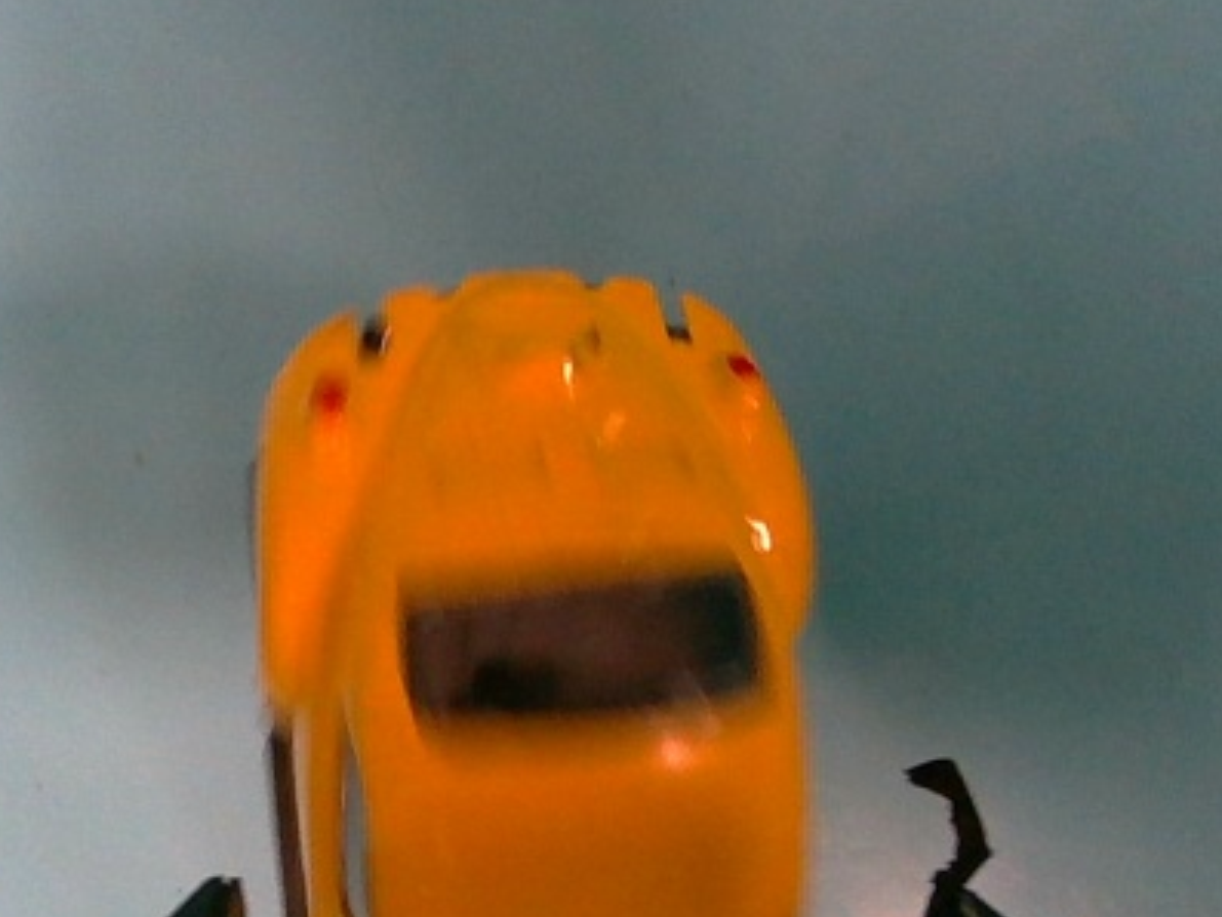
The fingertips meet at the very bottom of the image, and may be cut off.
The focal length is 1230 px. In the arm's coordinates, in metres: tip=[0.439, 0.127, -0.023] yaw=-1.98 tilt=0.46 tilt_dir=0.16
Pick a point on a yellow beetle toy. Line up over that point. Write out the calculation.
Yellow beetle toy: at (540, 764)
Where the gripper would land: (553, 885)
Error right in the image ≈ 0.001 m
Error up in the image ≈ 0.015 m
Image right, in the arm's axes = (cos(yaw), sin(yaw)) = (cos(-1.98), sin(-1.98)) = (-0.398, -0.917)
Image up, in the arm's axes = (-sin(yaw), cos(yaw)) = (0.917, -0.398)
Move = error right · image right + error up · image up = 0.001 · (-0.398, -0.917) + 0.015 · (0.917, -0.398) = (0.013, -0.007) m
New position = tip + move = (0.439, 0.127) + (0.013, -0.007) = (0.452, 0.120) m
Distance to move = √(0.013² + (-0.007)²) = 0.015 m
Lined up before moving (within 0.02 m)? 0.015 < 0.02, so yes
